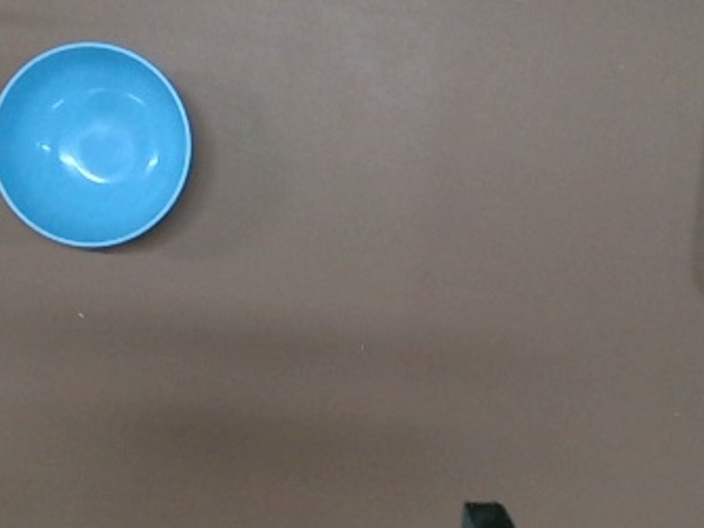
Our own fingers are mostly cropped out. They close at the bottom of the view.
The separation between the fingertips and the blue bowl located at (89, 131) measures 44 cm.
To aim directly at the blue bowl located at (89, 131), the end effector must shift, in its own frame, up.
